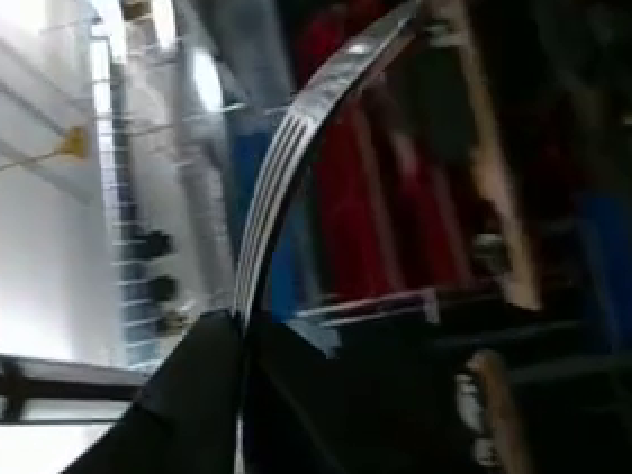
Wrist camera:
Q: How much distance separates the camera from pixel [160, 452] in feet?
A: 0.2
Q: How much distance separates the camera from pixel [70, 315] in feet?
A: 12.7
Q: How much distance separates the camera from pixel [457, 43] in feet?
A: 10.0
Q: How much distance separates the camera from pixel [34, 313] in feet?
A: 11.7
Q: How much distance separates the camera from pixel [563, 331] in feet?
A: 12.0
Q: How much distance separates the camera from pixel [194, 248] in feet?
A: 16.6
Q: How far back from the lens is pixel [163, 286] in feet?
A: 15.0
